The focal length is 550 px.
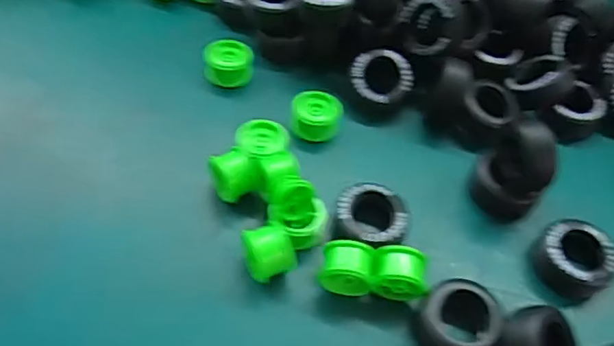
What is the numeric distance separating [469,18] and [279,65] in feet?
0.505

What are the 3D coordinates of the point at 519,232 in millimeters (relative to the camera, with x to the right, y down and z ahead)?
(149, 42, 384)

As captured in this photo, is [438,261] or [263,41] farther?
[263,41]

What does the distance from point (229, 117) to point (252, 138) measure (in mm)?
60

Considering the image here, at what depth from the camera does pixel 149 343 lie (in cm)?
34.7

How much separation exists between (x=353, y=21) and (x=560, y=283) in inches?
9.48

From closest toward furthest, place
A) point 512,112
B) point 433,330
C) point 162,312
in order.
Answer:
point 433,330 < point 162,312 < point 512,112

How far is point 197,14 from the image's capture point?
48.5 cm

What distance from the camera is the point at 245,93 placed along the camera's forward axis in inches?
17.52

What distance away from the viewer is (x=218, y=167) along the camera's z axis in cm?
35.4

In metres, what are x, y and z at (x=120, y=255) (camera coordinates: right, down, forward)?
(-0.127, 0.056, 0.372)

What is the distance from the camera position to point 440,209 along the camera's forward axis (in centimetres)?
38.7

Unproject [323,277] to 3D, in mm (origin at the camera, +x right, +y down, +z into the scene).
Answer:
(10, 63, 332)

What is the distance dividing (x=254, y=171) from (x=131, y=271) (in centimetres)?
10.9

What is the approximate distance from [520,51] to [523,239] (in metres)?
0.165

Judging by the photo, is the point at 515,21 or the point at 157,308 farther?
the point at 515,21

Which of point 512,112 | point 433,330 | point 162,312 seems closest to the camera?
point 433,330

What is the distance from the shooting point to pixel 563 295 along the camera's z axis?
0.359m

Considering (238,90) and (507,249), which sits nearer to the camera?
(507,249)

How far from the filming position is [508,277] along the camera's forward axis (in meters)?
0.361

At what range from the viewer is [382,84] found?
16.45 inches

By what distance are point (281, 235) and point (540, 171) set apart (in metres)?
0.171

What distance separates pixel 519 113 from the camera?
0.430m
